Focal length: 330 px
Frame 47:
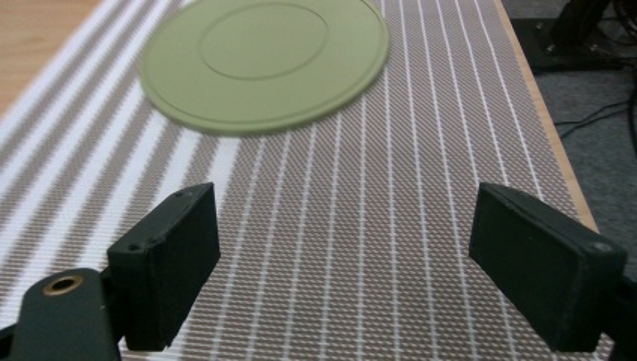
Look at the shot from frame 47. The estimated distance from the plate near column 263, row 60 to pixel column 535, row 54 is 52.4 inches.
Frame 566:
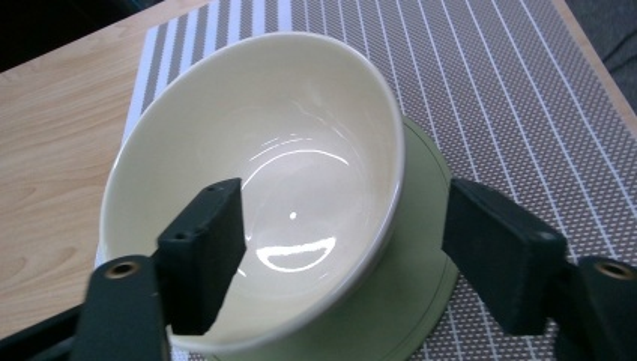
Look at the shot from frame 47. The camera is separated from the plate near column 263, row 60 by 7.9 inches.
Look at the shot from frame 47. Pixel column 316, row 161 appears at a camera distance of 6.3 inches.
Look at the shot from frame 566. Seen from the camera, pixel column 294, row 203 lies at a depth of 6.7 inches.
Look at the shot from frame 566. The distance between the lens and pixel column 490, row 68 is 6.9 inches.
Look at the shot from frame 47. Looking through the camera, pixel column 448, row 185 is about 5.8 inches away.
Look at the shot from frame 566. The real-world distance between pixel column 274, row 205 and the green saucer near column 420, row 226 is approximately 2.9 inches.
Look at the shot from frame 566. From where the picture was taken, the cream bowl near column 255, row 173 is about 7.0 inches away.
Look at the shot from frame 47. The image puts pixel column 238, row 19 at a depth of 9.0 inches.
